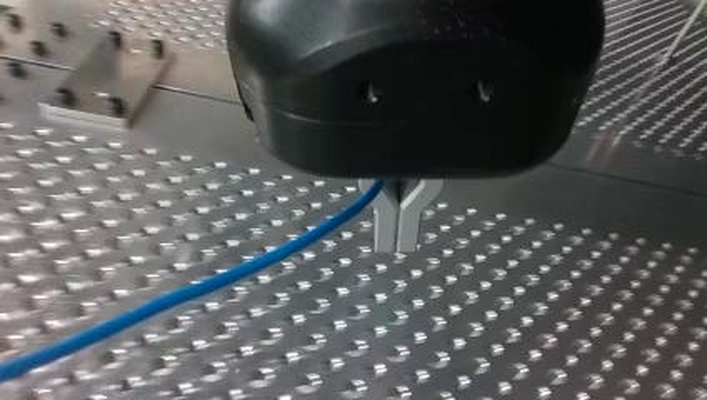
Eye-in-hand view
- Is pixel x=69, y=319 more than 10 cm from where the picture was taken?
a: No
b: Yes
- b
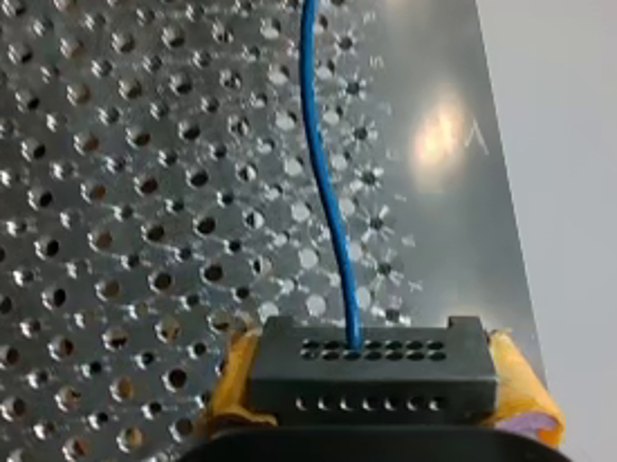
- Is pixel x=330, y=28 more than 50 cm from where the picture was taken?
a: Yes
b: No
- b
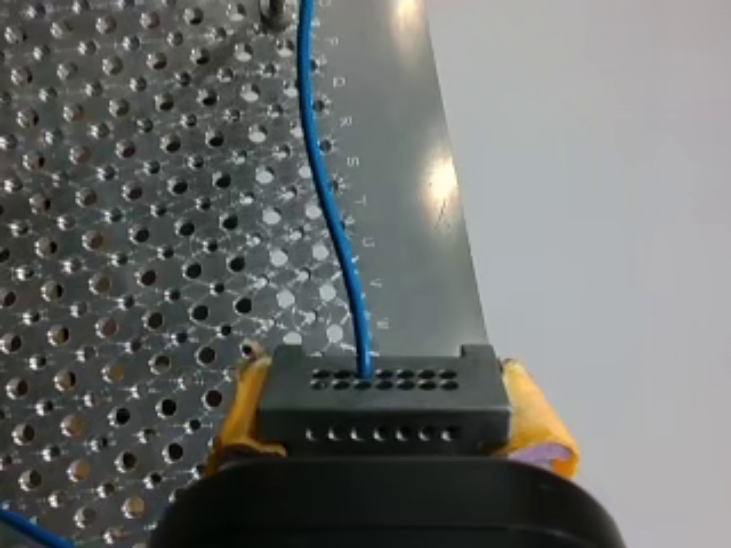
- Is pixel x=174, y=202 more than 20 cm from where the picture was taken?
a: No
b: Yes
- b
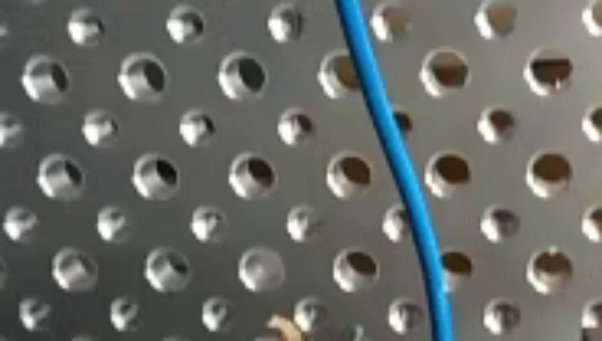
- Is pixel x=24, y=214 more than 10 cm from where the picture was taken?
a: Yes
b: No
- a
